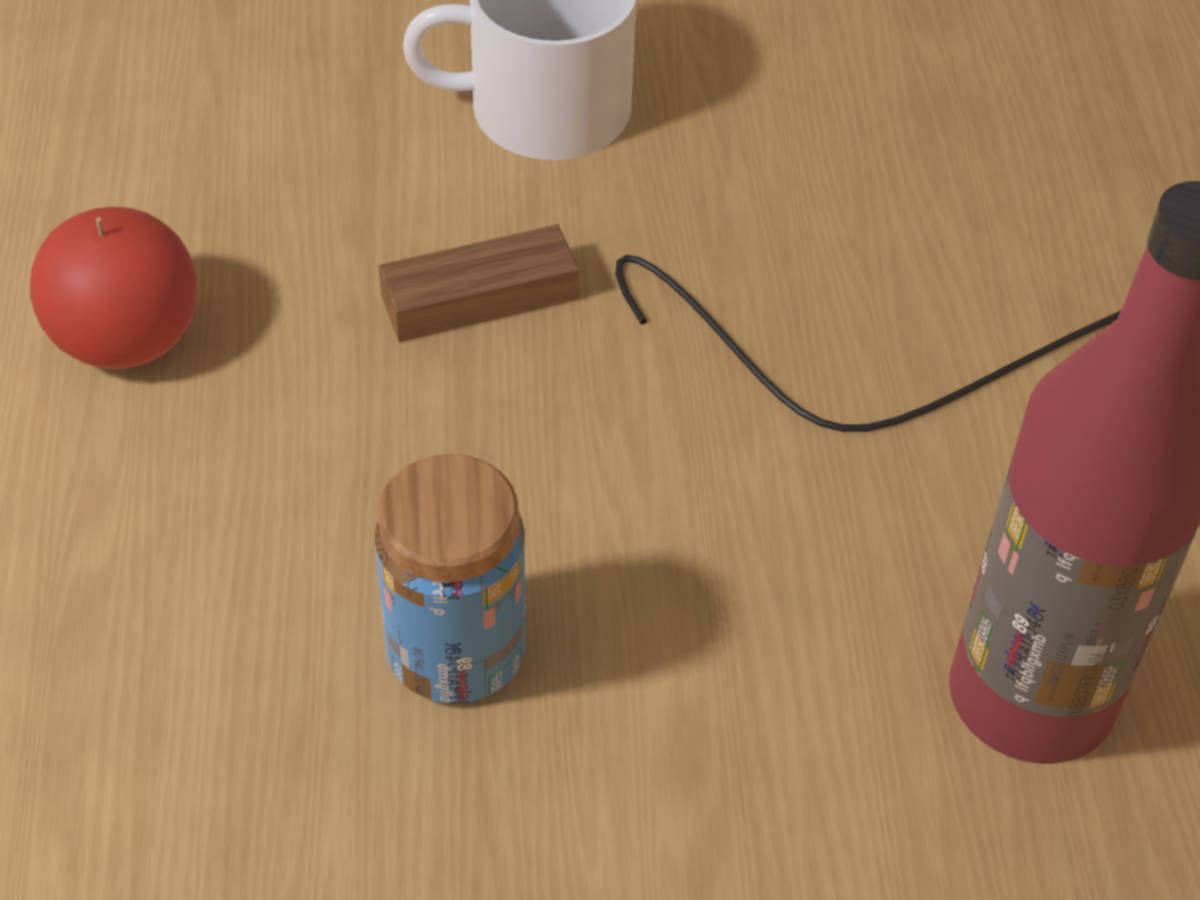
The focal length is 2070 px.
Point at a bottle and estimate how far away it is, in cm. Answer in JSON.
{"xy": [1092, 517], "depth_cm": 76.6}
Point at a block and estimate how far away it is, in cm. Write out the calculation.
Position in the image: (479, 282)
Endpoints: (384, 304), (574, 261)
Size in pixels = sqrt((574 - 384)^2 + (304 - 261)^2) = 195 px
Real size: about 9.9 cm
Distance = focal length * real size / size in pixels = 2070 * 9.9 / 195 = 105.1 cm
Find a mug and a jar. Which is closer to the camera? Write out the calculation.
Mug: pixel (540, 76), depth: about 108.3 cm
Jar: pixel (452, 577), depth: about 83.6 cm
Comparison: 83.6 < 108.3
Closer to the camera: jar
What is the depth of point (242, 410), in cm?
101.5
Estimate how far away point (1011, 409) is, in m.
1.027
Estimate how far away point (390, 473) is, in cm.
99.3
